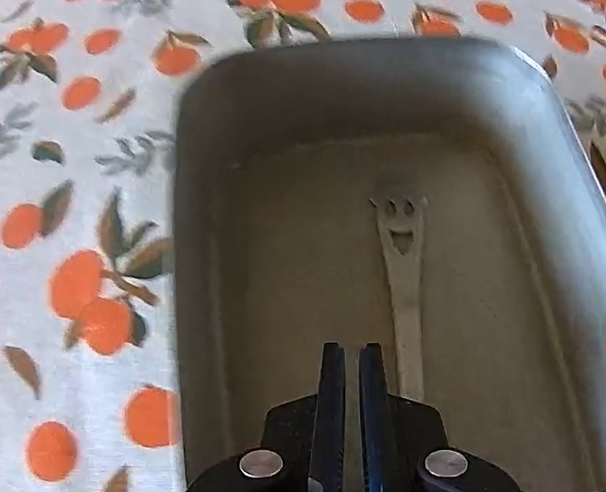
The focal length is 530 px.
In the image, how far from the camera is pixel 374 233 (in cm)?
18.9

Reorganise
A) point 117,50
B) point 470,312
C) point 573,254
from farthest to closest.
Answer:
point 117,50
point 470,312
point 573,254

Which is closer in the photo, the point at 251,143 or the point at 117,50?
the point at 251,143

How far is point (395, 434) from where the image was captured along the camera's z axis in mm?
90

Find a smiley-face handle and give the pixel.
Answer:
[403,263]

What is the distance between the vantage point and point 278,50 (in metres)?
0.17

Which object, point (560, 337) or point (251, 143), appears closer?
point (560, 337)

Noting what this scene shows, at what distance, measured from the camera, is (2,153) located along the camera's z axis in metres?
0.22

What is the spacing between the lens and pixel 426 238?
7.38 inches

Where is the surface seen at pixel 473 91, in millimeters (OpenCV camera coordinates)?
(62, -57, 183)

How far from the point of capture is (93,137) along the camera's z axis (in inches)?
8.62

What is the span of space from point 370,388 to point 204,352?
0.06 metres

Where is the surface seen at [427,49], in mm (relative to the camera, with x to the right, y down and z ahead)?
(42, -67, 169)

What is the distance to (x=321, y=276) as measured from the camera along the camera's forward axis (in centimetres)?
18.3

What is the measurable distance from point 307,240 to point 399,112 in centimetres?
6.1

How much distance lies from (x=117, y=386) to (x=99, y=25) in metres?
0.20

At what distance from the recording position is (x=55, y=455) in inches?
6.18

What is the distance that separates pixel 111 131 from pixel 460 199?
5.95 inches
